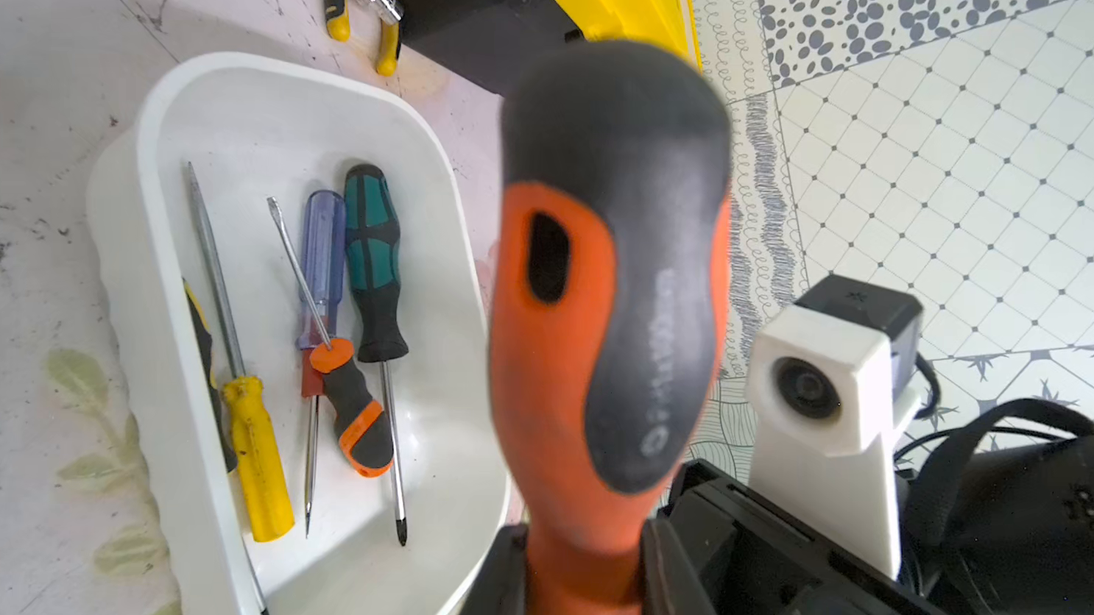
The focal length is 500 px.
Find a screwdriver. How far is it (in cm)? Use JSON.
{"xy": [254, 441], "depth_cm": 21.9}
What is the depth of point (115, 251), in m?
0.175
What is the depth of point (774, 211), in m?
0.678
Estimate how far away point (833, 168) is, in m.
0.646
